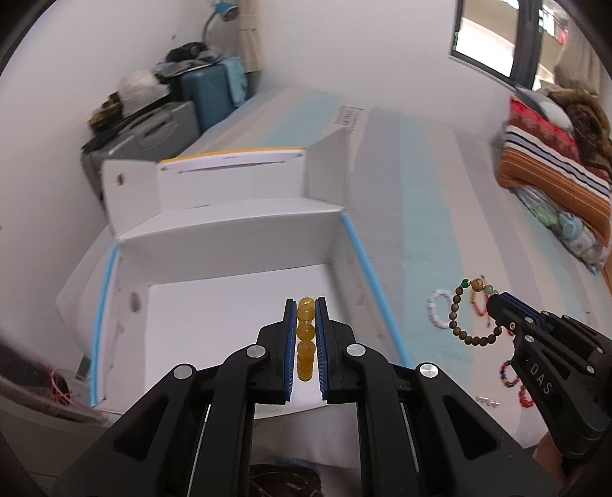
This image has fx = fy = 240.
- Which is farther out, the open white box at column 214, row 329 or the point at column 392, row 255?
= point at column 392, row 255
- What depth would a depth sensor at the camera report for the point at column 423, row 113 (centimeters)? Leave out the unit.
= 94.7
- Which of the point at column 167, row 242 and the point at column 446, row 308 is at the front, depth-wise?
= point at column 167, row 242
